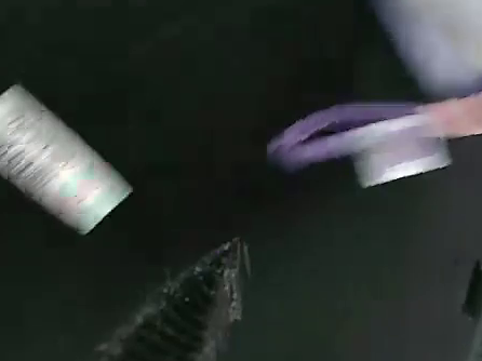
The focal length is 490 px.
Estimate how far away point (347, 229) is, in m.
0.316
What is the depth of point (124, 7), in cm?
24.0
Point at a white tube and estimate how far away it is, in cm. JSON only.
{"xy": [45, 159], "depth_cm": 21.3}
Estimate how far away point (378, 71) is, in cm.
34.1
